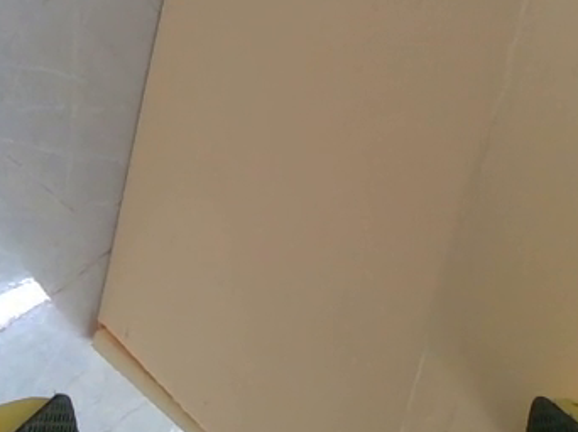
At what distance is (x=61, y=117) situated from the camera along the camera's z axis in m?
0.16

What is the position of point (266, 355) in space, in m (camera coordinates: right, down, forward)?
(-0.004, 0.027, 0.130)

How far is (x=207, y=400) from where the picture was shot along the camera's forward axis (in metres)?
0.14

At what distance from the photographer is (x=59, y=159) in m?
0.16

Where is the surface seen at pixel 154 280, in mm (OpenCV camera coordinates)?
(-32, 16, 162)

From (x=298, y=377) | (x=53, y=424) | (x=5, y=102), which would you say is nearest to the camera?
(x=53, y=424)

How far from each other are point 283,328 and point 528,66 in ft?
0.21

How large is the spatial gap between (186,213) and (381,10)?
0.221 ft

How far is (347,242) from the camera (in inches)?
4.52

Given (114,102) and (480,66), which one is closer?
(480,66)

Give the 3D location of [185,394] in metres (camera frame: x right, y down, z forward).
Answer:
(-0.023, 0.039, 0.149)

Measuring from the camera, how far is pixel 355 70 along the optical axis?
11.4 centimetres

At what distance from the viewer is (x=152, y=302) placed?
162mm

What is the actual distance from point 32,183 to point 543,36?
4.72 inches

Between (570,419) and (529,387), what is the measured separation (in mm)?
33

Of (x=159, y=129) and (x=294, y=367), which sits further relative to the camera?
(x=159, y=129)

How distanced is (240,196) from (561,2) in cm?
7.2

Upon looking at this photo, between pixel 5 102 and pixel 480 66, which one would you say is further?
pixel 5 102

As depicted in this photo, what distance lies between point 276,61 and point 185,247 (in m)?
0.05

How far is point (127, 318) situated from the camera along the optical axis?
17.1cm

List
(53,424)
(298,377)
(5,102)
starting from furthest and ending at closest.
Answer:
(5,102), (298,377), (53,424)

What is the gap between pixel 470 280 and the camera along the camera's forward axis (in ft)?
0.33

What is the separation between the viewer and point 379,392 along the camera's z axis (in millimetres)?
111
